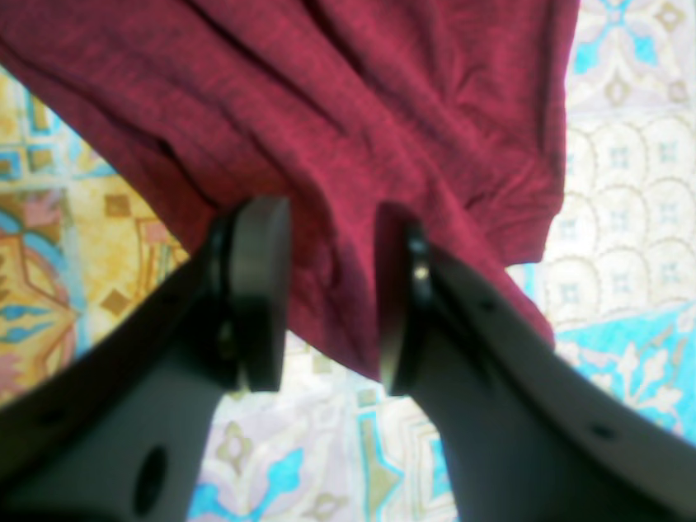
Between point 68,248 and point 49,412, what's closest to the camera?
point 49,412
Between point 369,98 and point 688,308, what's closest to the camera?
point 369,98
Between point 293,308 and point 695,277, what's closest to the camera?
point 293,308
